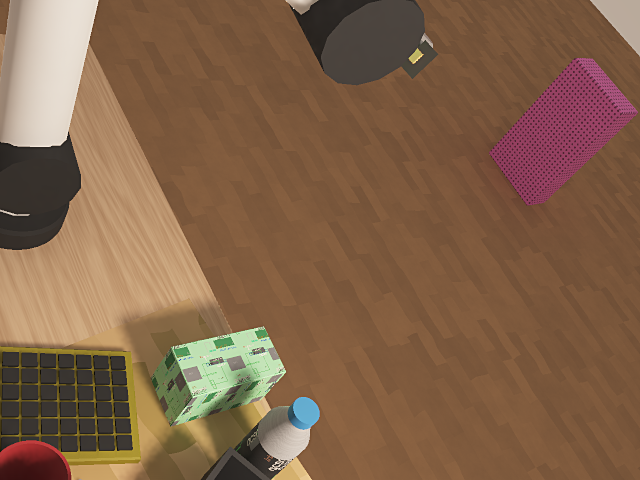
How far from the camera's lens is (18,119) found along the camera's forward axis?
78.7 cm

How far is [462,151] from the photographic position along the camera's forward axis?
3.18 meters

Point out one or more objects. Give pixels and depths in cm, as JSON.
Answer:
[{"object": "bottle", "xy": [279, 436], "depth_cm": 78.7}]

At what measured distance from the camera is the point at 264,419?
0.81 metres

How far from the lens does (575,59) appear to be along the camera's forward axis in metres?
2.91

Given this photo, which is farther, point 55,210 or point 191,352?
point 55,210

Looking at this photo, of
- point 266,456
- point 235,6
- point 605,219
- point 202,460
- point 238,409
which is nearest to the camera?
point 266,456

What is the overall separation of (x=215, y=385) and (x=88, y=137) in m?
0.44

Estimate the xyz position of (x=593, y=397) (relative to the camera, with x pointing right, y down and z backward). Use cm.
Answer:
(92.8, 53.5, -261.2)

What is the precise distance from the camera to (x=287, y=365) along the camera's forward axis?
208.2cm

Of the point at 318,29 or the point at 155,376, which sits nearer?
the point at 318,29

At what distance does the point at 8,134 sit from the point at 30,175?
48 mm

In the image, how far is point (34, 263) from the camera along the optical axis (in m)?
0.91

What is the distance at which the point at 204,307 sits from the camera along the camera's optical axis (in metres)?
0.99

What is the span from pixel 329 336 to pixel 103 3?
1.41 metres

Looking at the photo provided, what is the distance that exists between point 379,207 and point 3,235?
1.90 meters

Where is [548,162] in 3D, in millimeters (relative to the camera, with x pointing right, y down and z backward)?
(906, -307, -3052)

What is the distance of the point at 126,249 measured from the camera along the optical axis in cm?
98.8
